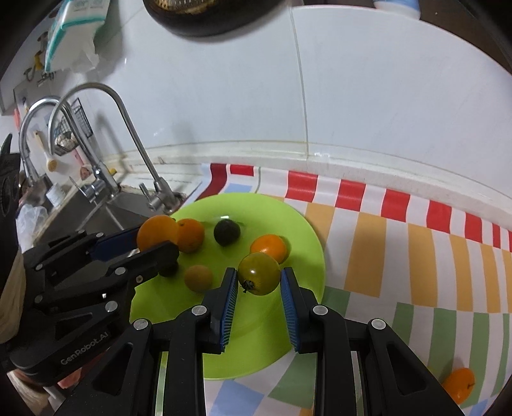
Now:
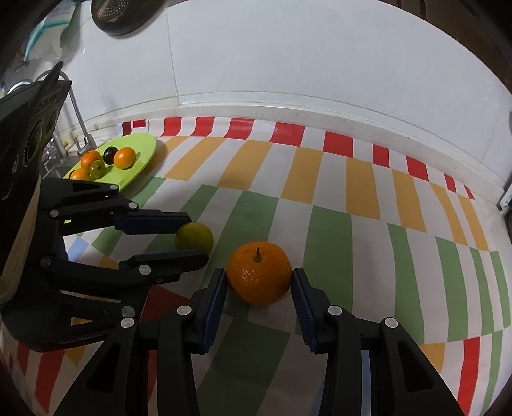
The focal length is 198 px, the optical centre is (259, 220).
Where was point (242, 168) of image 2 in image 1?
[423, 273]
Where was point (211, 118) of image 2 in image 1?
[361, 186]
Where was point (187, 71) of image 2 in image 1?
[328, 112]
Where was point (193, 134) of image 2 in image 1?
[338, 205]
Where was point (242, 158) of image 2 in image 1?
[417, 257]
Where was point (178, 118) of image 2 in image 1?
[311, 176]
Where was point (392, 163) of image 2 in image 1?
[501, 242]
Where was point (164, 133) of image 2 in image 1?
[289, 194]
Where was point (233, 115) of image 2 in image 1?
[387, 185]
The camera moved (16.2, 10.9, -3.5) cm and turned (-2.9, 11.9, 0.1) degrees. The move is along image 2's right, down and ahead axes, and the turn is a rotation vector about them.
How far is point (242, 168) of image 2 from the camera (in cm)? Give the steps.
Same point in image 1: (423, 273)
Lens distortion: too large to triangulate
Estimated depth ≈ 22.3 cm
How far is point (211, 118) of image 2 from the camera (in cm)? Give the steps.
Same point in image 1: (361, 186)
Lens distortion: too large to triangulate
Estimated depth ≈ 28.9 cm
